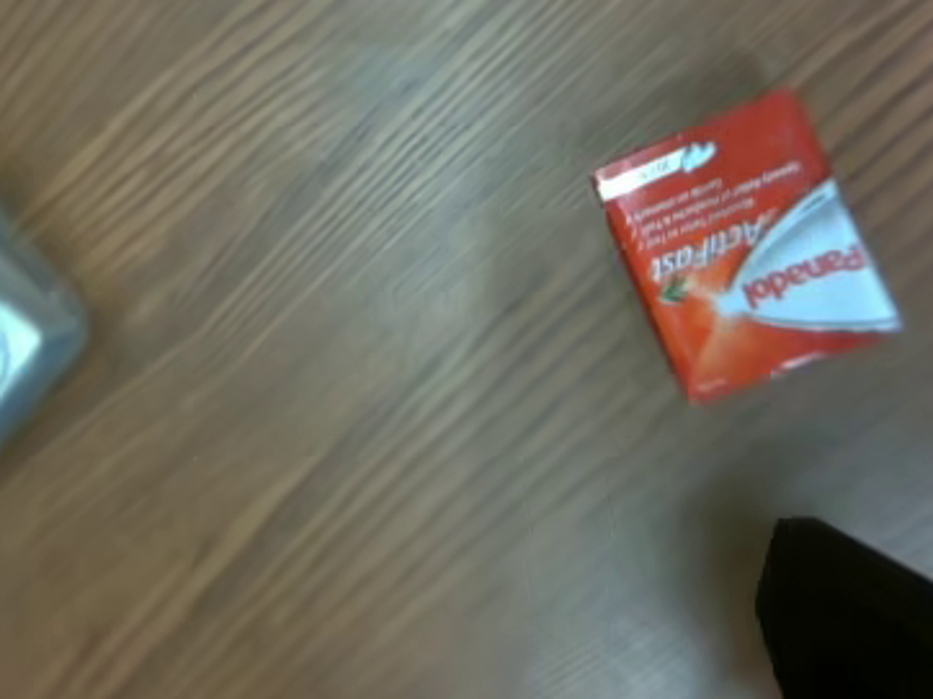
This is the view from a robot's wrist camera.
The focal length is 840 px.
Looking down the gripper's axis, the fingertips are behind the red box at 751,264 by 0.18m.
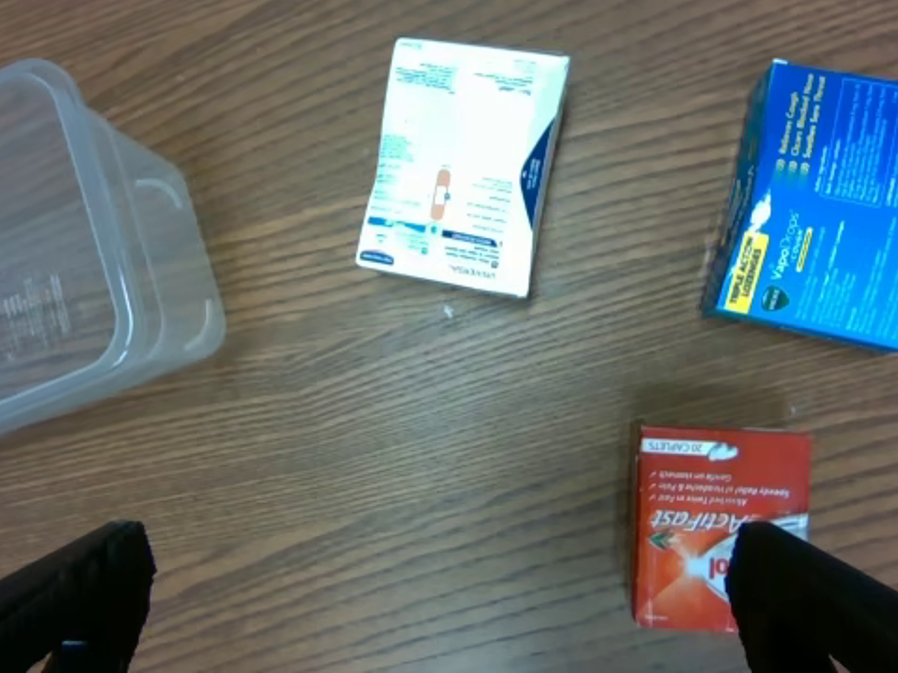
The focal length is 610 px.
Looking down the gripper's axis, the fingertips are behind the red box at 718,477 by 0.14m.
